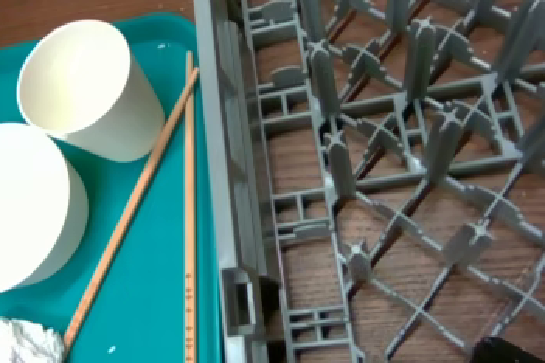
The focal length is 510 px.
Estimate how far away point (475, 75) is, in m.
0.316
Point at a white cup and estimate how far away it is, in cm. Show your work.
Location: (87, 100)
Edges: (30, 54), (162, 120)
Size in the image = √((162 - 30)² + (120 - 54)²) = 148 px
Physical size ≈ 9.4 cm
Distance from the camera = focal length · physical size / size in the image = 510 · 9.4 / 148 = 32.4 cm
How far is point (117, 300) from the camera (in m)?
0.343
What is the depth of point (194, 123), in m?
0.365
